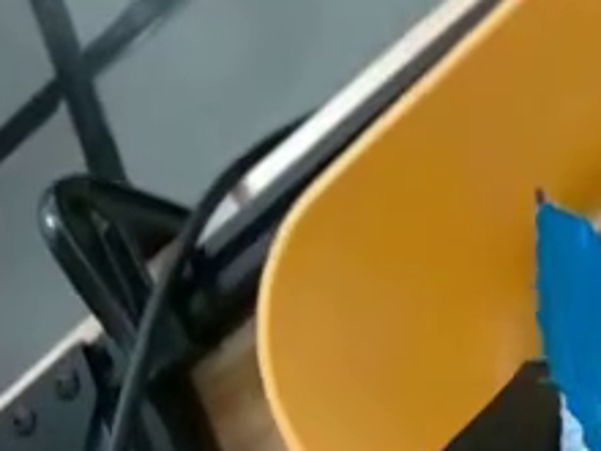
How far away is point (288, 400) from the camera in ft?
0.574

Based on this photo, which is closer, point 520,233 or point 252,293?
point 520,233

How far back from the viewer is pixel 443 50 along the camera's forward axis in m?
0.239

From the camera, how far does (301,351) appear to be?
18.1cm

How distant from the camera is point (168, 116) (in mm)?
1569

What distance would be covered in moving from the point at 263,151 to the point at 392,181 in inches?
4.41

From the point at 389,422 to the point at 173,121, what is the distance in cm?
140.4

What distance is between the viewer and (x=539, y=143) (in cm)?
19.0

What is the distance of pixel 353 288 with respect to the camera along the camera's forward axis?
0.621 feet

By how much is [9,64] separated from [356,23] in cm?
78.6

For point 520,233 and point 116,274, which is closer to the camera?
point 520,233

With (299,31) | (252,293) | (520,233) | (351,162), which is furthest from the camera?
(299,31)

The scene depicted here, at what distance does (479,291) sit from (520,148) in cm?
3.9

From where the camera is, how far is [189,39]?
1.581 m

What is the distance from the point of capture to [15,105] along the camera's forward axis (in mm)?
1818

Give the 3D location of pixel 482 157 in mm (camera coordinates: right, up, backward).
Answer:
(38, 15, -185)

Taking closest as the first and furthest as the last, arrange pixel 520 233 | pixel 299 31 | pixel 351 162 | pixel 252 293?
pixel 351 162
pixel 520 233
pixel 252 293
pixel 299 31

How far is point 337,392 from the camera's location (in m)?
0.183

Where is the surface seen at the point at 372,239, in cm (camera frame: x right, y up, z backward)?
(1.6, -0.3, -18.8)

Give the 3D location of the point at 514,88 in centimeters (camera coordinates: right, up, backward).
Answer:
(4.3, 2.8, -17.5)

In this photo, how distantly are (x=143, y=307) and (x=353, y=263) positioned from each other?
0.317 ft

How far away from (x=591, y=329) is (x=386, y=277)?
0.387 ft

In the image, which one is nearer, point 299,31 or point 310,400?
point 310,400
